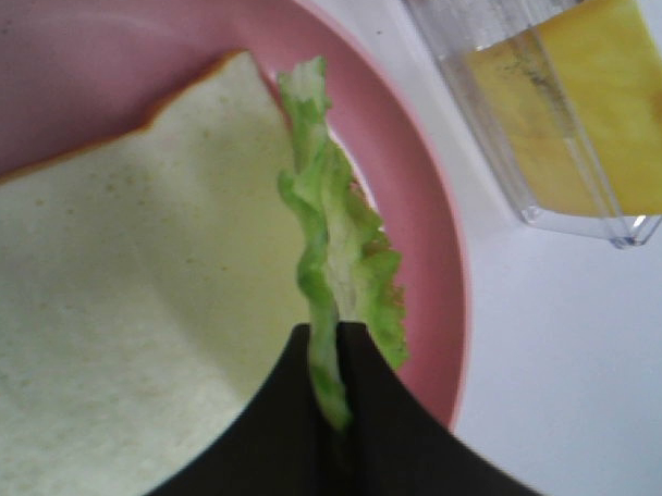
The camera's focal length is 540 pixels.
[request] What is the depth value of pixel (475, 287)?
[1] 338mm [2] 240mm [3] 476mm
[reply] 2
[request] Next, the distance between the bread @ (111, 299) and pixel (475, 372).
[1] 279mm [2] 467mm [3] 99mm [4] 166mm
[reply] 4
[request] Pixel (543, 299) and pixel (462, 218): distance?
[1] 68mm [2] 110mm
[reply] 1
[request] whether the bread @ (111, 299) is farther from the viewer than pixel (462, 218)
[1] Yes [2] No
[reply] 2
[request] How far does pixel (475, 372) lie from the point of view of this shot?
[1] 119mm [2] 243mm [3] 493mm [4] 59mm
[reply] 2
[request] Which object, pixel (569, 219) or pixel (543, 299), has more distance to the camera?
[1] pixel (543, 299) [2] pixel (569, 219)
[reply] 1
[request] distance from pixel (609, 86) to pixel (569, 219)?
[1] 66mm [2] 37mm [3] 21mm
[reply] 1
